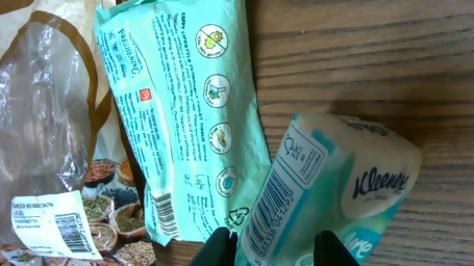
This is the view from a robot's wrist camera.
With depth measured from the camera, does `depth(the green packet at (x=170, y=35)) > depth(the teal packet at (x=340, y=182))` hold?
A. no
B. yes
B
In a Ken Burns effect going from the teal packet at (x=340, y=182) to the green packet at (x=170, y=35), does the view drift right or left?
A. right
B. left
B
When the wrist drifts right in the image from above the green packet at (x=170, y=35), is it going toward or away from the teal packet at (x=340, y=182)?
A. away from
B. toward
B
Viewing this photo on a small screen that starts at the top and scrolls down, which of the green packet at (x=170, y=35) or the teal packet at (x=340, y=182) comes into view last?
A. the teal packet
B. the green packet
A
Which half of the photo could you skip when looking for the part of the Pantree snack bag at (x=56, y=230), left or right?
A. left
B. right
B
Suppose the teal packet at (x=340, y=182) and the green packet at (x=170, y=35) were aligned directly in front of the lens, one behind the other. Which would be hidden, the teal packet at (x=340, y=182) or the green packet at (x=170, y=35)?
A. the teal packet
B. the green packet
B
